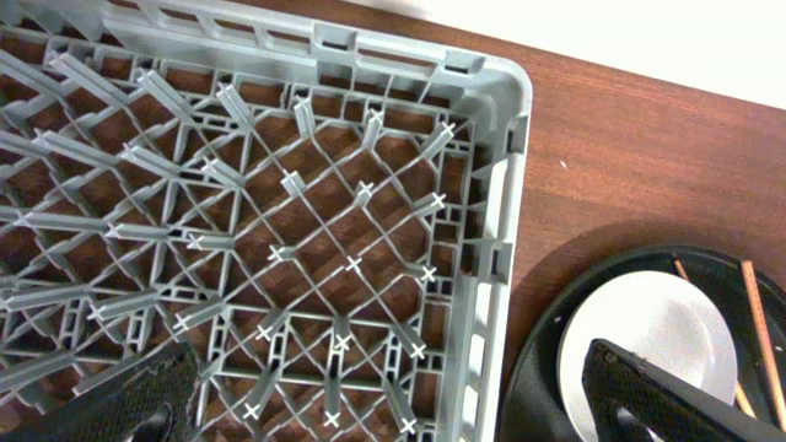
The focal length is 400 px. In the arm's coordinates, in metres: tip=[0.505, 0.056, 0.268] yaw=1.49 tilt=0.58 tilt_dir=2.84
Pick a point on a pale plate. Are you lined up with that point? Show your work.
Pale plate: at (647, 311)
Spot straight below the gripper: (350, 289)
Error right in the image ≈ 0.294 m
Error up in the image ≈ -0.022 m
Image right, in the arm's axes = (cos(yaw), sin(yaw)) = (cos(1.49), sin(1.49)) = (0.081, 0.997)
Image up, in the arm's axes = (-sin(yaw), cos(yaw)) = (-0.997, 0.081)
Move = error right × image right + error up × image up = 0.294 × (0.081, 0.997) + (-0.022) × (-0.997, 0.081) = (0.046, 0.291) m
New position = tip + move = (0.505, 0.056) + (0.046, 0.291) = (0.551, 0.347) m
Length of the move = √(0.046² + 0.291²) = 0.295 m
Lined up (within 0.02 m)? 0.295 ≥ 0.02, so no
